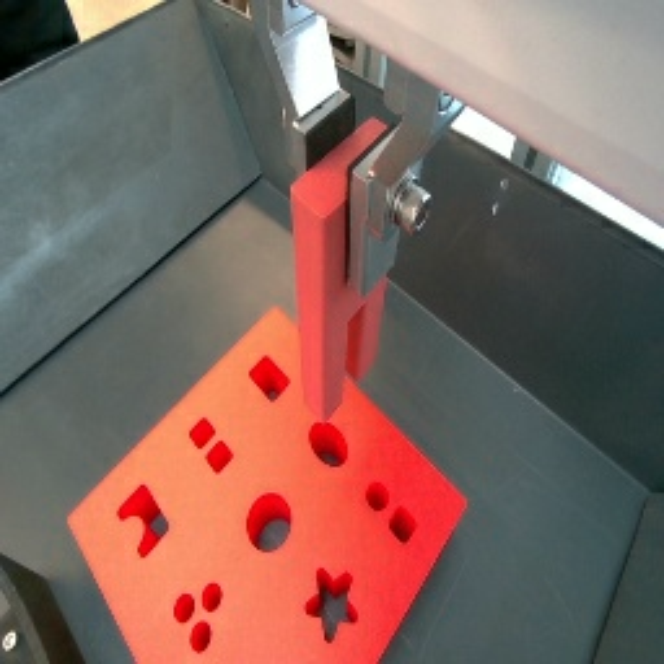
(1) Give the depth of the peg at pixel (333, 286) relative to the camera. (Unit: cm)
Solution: I'd say 13.9 centimetres.
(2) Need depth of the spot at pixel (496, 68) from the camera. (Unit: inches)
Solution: It's roughly 2.6 inches from the lens.
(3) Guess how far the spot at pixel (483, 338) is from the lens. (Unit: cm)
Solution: It's 42.9 centimetres away.
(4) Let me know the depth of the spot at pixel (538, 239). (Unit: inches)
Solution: Roughly 13.2 inches.
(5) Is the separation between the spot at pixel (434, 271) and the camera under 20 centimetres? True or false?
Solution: False
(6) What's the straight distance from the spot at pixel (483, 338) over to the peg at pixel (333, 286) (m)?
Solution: Close to 0.335 metres.
